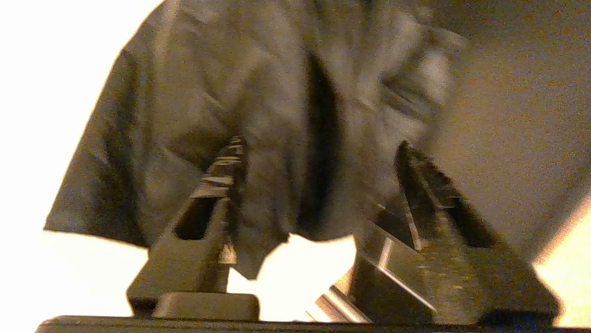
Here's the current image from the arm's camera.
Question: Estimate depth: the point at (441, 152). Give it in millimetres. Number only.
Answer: 380

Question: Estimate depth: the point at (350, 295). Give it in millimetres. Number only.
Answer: 719

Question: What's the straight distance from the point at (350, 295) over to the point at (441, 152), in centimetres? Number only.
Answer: 47.7

